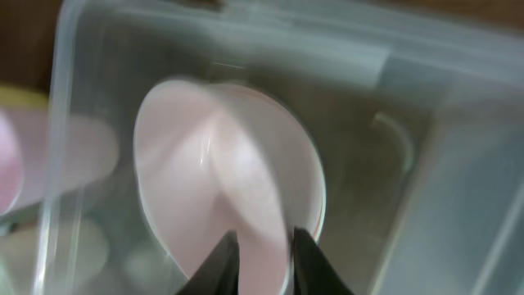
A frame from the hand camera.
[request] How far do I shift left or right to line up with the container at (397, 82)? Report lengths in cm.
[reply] 8.1 to the right
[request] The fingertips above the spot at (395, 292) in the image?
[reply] yes
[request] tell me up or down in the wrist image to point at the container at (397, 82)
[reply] up
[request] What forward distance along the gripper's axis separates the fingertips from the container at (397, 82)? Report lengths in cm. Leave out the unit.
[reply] 8.7
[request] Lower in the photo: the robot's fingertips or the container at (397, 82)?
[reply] the robot's fingertips
